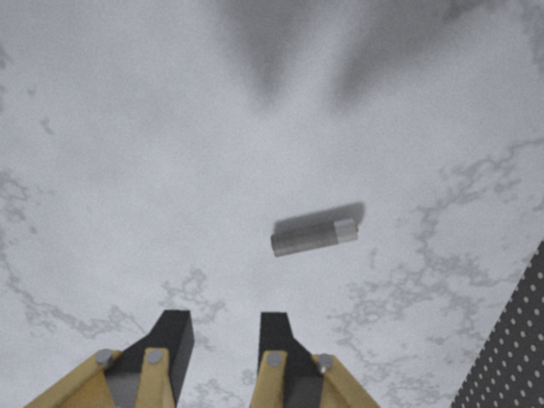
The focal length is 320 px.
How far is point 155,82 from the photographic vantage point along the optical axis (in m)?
0.158

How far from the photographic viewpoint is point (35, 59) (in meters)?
0.155

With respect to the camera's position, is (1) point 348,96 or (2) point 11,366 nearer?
(1) point 348,96

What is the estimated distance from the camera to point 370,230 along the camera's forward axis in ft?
0.639

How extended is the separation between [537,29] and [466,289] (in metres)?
0.154

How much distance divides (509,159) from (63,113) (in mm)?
237

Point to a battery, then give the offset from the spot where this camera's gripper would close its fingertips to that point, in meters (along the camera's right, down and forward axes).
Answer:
[314, 237], offset (0.041, -0.026, 0.065)

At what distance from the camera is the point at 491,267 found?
0.669ft

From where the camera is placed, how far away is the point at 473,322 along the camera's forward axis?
0.750 ft

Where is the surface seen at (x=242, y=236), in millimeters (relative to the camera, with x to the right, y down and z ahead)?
(-19, 21, 201)

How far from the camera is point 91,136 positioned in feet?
0.569

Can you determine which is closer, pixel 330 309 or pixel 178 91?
pixel 178 91

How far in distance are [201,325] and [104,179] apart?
0.422 ft

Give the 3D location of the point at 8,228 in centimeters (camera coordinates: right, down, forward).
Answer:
(-17.0, 1.6, 20.7)

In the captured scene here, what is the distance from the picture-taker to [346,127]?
165mm

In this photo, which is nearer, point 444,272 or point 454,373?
point 444,272

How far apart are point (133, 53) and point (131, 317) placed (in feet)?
0.615

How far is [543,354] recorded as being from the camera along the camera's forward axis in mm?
255
